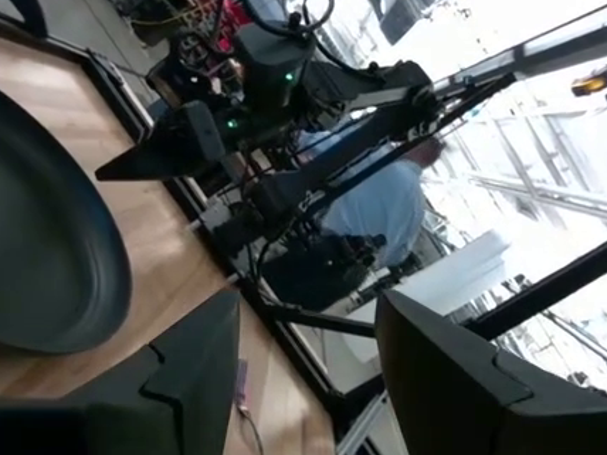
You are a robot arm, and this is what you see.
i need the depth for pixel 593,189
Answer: Approx. 12.6 feet
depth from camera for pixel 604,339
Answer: Approx. 13.2 feet
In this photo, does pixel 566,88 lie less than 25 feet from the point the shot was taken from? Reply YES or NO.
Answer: YES
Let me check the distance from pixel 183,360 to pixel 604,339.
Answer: Approx. 15.8 feet
